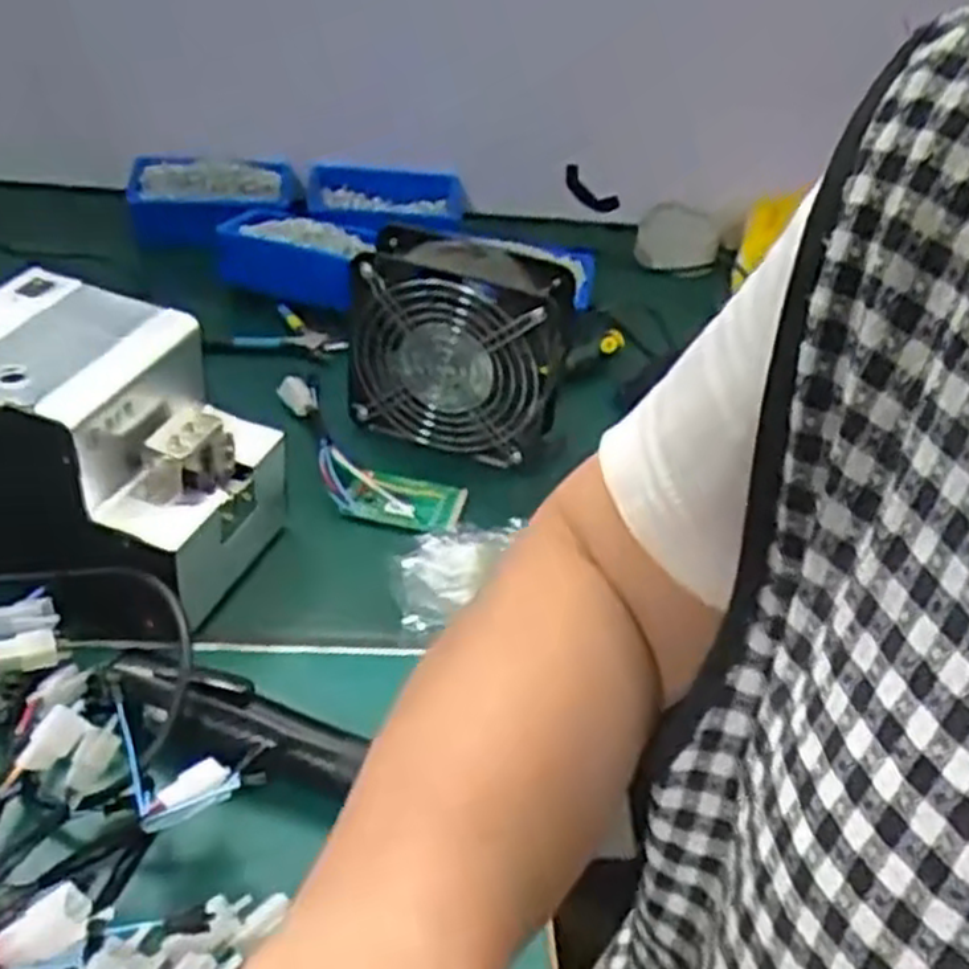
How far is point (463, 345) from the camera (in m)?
0.729
